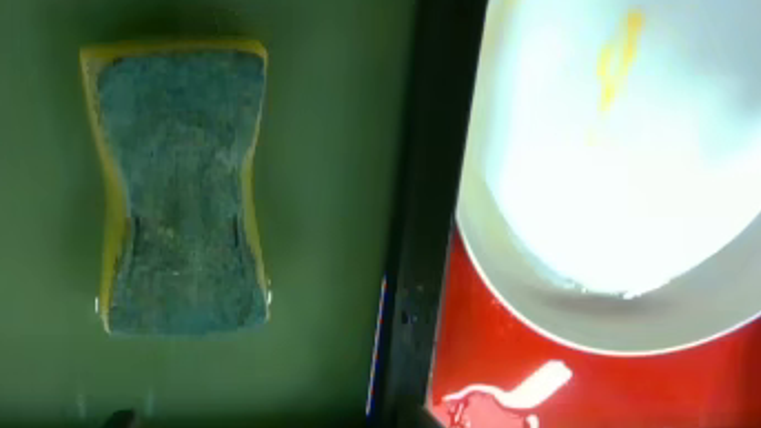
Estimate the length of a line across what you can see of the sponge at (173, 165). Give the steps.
True size ≈ 9.3 cm
Edge pixels: (172, 43), (175, 336)
Size in the image = √((175 - 172)² + (336 - 43)²) = 293 px
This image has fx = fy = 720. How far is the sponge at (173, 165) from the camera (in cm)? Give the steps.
Distance = focal length × true size / size in the image = 720 × 9.3 / 293 = 22.9 cm
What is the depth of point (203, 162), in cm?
21.9
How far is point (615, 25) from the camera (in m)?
0.257
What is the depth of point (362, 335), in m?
0.275
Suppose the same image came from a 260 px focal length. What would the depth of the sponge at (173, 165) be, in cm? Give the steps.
Distance = focal length × true size / size in the image = 260 × 9.3 / 293 = 8.3 cm
